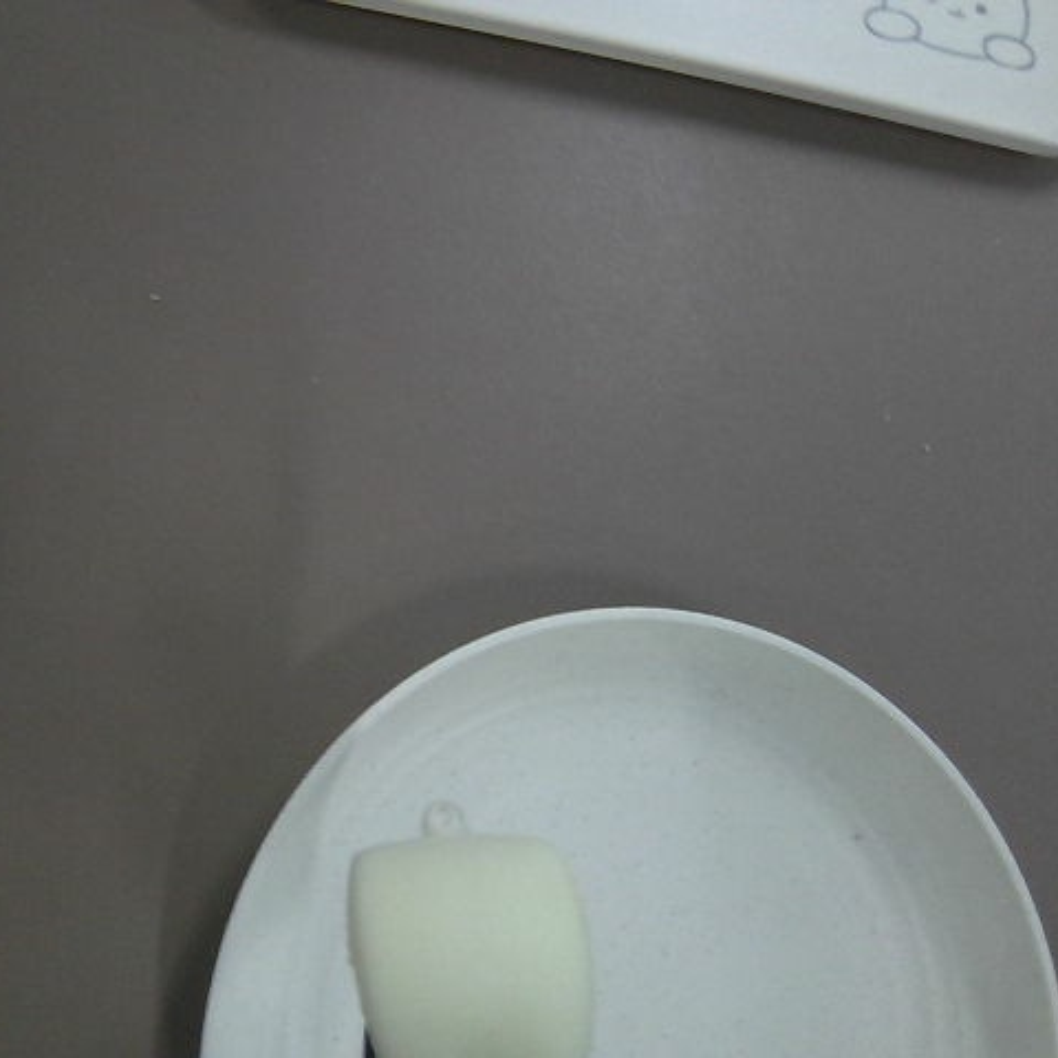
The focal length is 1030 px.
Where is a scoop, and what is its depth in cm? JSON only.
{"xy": [468, 931], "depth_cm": 13.4}
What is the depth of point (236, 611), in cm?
26.2
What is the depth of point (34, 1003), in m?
0.236
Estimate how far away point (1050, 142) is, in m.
0.319
